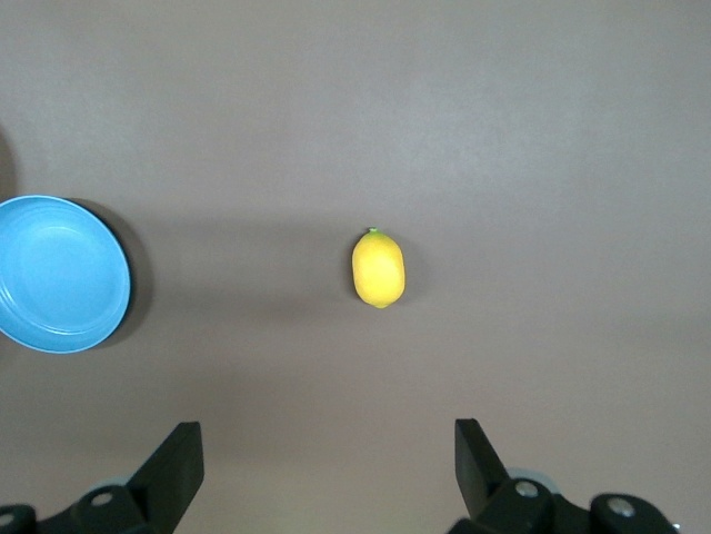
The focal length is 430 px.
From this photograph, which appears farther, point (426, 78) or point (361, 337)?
point (361, 337)

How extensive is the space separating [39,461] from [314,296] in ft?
1.52

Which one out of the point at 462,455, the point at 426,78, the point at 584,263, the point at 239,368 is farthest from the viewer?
the point at 239,368

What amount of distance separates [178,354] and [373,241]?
30.3 centimetres

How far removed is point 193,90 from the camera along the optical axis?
49.7cm

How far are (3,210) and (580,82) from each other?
68.6 centimetres

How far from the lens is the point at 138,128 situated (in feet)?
1.66

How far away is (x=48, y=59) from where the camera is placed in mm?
493

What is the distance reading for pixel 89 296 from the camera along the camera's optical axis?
0.54 meters

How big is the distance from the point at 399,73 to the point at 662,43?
29.3cm

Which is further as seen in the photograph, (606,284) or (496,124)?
(606,284)

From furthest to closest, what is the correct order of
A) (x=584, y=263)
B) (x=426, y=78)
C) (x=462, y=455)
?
(x=584, y=263), (x=426, y=78), (x=462, y=455)

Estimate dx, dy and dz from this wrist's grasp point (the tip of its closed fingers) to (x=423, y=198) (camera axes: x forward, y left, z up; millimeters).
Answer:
(352, -89, 144)

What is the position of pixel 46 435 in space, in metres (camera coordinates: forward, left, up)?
(0.592, 0.434, -0.232)

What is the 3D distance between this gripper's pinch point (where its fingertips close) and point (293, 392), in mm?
426

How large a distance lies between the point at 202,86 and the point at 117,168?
14.5 cm

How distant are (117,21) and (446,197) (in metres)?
0.43

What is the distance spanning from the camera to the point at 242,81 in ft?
1.62

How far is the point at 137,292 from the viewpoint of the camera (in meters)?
0.55

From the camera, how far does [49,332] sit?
0.55 m

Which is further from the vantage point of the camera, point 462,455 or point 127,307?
point 127,307

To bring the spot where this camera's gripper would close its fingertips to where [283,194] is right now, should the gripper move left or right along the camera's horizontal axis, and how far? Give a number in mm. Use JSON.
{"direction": "left", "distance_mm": 79}

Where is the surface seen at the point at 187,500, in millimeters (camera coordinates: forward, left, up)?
(136, 55, -74)

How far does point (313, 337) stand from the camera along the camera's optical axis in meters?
0.55

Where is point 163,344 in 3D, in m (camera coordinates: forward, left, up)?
(0.561, 0.254, -0.099)

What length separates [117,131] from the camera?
50.8cm

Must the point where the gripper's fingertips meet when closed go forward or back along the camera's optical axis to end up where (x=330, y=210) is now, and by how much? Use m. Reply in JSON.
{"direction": "forward", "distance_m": 0.358}
